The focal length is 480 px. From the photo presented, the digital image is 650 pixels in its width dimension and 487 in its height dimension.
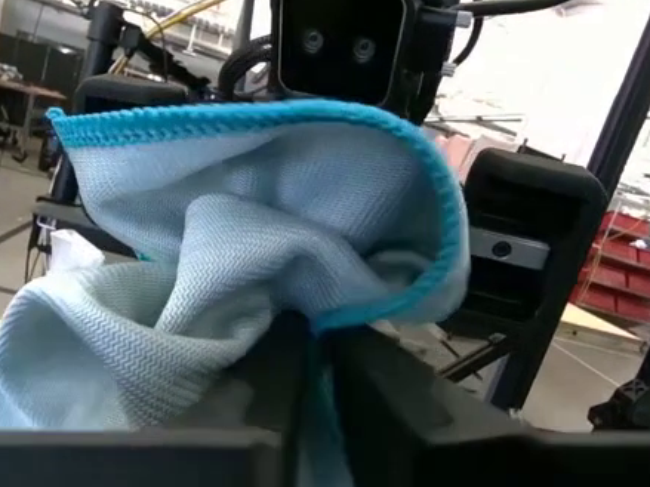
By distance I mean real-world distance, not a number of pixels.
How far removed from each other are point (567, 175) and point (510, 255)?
0.03 meters

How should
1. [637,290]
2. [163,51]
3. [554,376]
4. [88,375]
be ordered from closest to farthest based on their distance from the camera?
1. [88,375]
2. [163,51]
3. [554,376]
4. [637,290]

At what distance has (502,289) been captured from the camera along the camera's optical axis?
0.18 metres

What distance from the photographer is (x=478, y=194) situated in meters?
0.17

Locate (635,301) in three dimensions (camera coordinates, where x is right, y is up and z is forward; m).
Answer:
(3.140, -0.590, 5.201)

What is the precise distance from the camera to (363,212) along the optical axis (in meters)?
0.10

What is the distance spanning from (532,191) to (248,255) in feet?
0.36

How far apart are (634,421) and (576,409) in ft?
9.70

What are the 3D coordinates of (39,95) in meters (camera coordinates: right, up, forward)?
(-3.005, 1.562, 4.739)

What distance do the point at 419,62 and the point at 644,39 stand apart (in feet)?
2.07

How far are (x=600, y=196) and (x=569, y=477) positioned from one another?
141mm

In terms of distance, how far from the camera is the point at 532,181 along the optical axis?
0.519 ft

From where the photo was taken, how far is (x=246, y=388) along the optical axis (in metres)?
0.07

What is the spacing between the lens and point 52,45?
15.108 ft

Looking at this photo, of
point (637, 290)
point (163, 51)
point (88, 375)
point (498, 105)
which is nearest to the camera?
point (88, 375)

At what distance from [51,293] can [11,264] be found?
11.162ft

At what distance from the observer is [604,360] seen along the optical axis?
4674 millimetres

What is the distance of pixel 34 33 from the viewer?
4.51m

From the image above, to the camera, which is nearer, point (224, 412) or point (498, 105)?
point (224, 412)

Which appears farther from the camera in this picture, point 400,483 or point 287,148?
point 287,148

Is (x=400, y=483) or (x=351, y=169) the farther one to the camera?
(x=351, y=169)

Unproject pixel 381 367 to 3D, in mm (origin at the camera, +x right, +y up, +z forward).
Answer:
(9, -20, 77)

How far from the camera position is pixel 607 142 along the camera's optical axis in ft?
2.17
